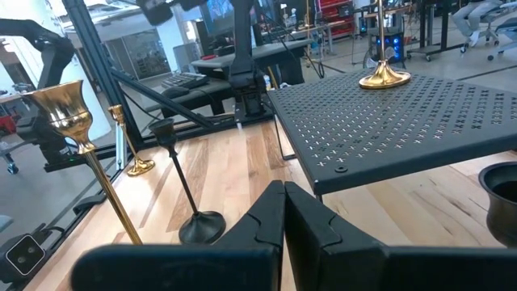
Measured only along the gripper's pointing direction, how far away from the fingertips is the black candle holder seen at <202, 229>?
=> Roughly 0.203 m ahead of the tips.
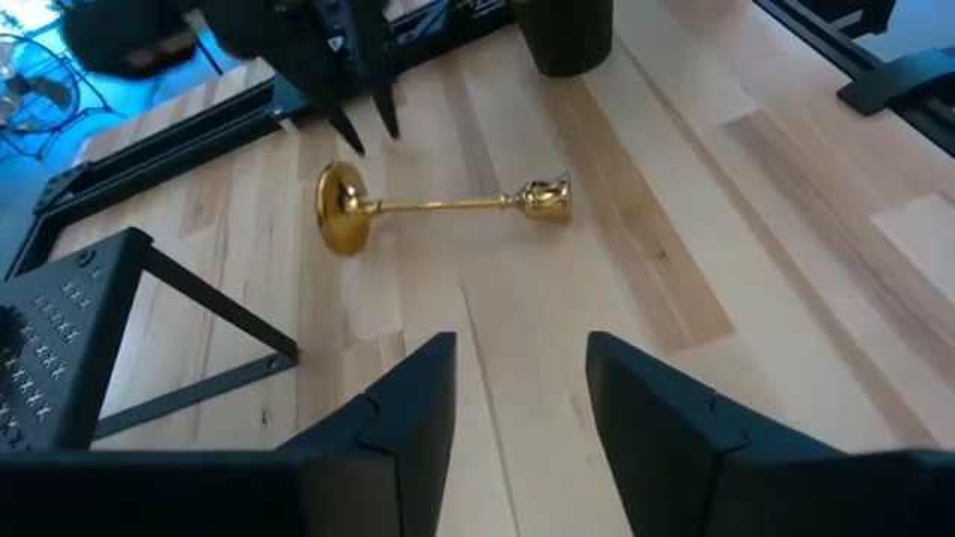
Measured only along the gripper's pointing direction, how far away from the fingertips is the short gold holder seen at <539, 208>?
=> Roughly 0.225 m ahead of the tips.
